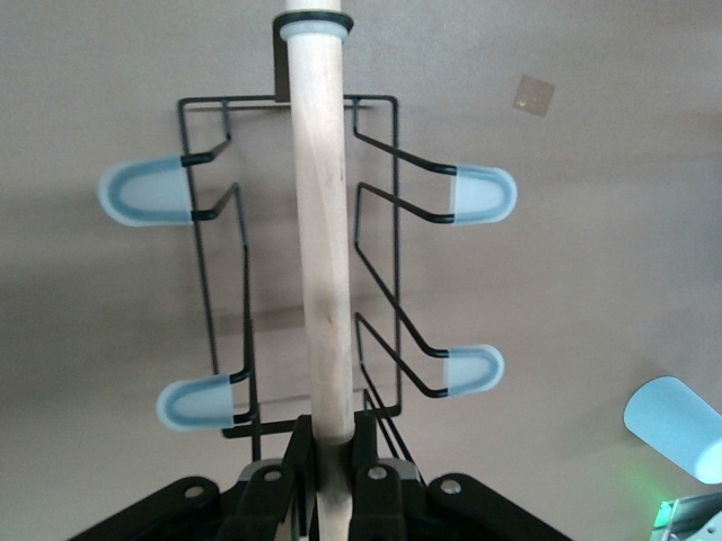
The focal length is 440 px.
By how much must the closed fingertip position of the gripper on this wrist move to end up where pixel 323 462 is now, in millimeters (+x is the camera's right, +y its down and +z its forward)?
(-3, -3, -26)

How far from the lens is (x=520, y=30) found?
30.4 cm

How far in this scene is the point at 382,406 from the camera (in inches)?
14.43

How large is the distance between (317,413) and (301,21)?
0.109 m

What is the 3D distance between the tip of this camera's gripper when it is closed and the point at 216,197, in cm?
20.3

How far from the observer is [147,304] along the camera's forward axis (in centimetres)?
32.1

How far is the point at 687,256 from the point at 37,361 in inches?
21.87

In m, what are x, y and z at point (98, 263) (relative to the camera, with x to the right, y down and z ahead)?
(-0.186, -0.009, 0.304)

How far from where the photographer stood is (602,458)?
480 millimetres

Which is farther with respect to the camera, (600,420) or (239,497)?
(600,420)

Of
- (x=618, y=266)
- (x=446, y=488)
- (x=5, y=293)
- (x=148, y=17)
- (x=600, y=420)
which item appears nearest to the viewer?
(x=446, y=488)

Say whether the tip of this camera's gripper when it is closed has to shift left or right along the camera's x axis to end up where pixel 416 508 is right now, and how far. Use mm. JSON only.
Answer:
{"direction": "right", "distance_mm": 24}

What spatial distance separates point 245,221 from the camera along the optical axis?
0.313m

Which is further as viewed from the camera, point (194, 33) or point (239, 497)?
point (194, 33)

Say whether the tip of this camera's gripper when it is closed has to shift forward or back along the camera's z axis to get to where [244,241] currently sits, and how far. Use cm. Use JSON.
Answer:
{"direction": "forward", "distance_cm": 15.1}

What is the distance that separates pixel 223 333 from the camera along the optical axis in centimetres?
34.0

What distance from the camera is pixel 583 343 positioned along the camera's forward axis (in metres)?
0.417

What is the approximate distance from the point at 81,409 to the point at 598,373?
465 mm

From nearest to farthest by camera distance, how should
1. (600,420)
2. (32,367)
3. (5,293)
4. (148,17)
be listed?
1. (148,17)
2. (5,293)
3. (32,367)
4. (600,420)

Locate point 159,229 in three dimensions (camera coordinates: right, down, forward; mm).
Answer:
(-143, -32, 304)

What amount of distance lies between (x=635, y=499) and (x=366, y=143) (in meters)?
0.527

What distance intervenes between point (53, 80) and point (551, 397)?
475mm

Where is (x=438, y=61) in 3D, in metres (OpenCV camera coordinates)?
(0.051, -0.148, 0.301)

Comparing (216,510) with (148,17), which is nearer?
(216,510)

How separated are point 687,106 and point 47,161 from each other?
0.473 metres

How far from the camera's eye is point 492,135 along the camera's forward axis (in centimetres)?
32.7

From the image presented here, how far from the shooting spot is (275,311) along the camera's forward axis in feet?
1.122
